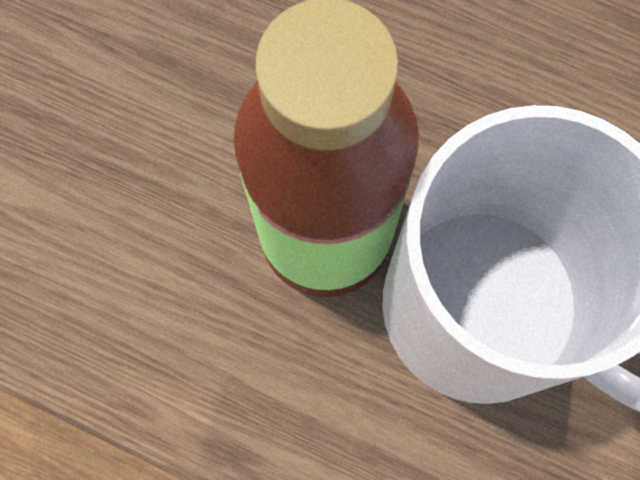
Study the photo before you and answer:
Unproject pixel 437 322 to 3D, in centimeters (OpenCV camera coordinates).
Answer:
(3.0, 2.1, 22.0)

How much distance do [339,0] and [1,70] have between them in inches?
7.88

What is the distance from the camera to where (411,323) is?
0.254m

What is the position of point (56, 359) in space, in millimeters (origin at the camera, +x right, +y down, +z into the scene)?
(-95, 43, 314)

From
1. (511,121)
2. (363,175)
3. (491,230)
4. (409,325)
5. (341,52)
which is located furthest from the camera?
(491,230)

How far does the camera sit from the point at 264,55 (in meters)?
0.185

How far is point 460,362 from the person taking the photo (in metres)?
0.236

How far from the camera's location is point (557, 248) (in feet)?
1.028

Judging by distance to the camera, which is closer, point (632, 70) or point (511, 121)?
point (511, 121)

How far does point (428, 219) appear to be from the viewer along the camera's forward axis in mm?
299

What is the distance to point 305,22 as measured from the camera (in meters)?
0.187

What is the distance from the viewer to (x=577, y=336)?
298 mm

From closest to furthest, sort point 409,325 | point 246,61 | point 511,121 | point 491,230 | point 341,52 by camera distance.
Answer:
point 341,52, point 511,121, point 409,325, point 491,230, point 246,61

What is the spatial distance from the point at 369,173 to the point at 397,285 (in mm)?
58

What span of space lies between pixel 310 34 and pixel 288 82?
0.012 metres

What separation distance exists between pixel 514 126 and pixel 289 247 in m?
0.072

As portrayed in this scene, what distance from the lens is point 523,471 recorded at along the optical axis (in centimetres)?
30.3

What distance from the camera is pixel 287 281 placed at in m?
0.312

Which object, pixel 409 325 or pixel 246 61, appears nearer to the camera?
pixel 409 325

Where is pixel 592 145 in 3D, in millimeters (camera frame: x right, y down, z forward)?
(74, -26, 238)

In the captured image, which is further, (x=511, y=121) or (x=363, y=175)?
(x=511, y=121)

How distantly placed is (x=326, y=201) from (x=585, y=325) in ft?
0.406

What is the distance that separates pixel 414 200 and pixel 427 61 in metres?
0.132
